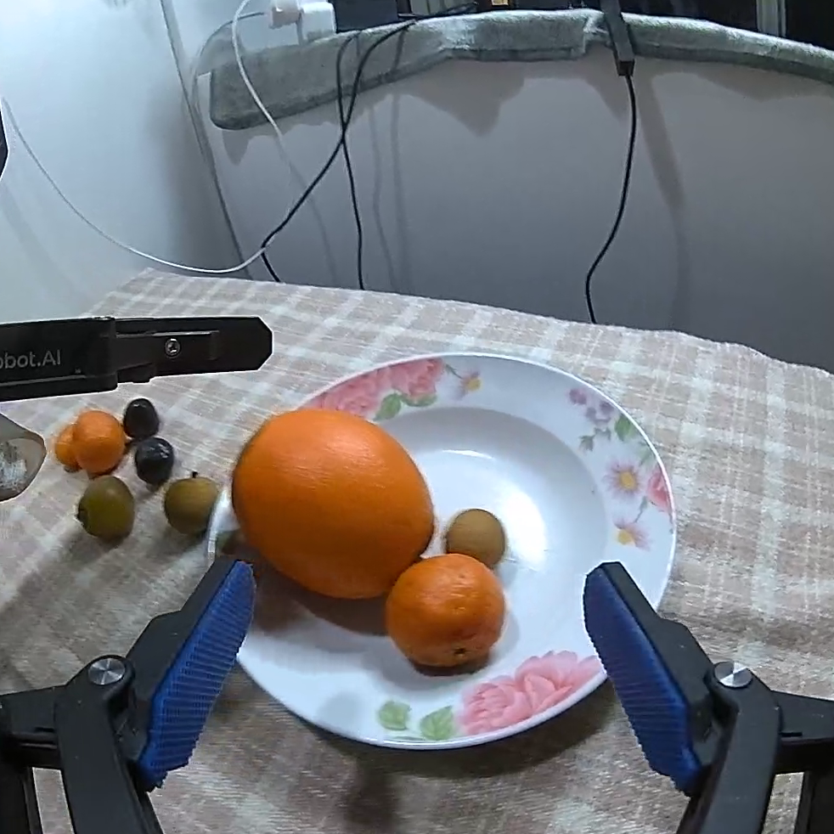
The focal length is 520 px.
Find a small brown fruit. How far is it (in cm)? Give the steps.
Pixel: (475, 537)
Edges: (447, 525), (506, 545)
Size in pixels = √((506 - 447)² + (545 - 525)²) = 62 px
Physical size ≈ 2.3 cm
Distance from the camera = focal length × physical size / size in pixels = 520 × 2.3 / 62 = 19.3 cm
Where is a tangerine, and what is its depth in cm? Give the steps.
Pixel: (445, 611)
Edges: (384, 611), (505, 611)
Size in pixels = 505 - 384 = 121 px
Physical size ≈ 3.8 cm
Distance from the camera = focal length × physical size / size in pixels = 520 × 3.8 / 121 = 16.3 cm
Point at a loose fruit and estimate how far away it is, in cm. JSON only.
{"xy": [105, 507], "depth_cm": 22.8}
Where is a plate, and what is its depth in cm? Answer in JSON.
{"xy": [581, 437], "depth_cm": 21.5}
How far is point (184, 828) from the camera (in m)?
0.132
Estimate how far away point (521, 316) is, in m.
0.333
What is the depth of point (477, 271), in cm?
50.9
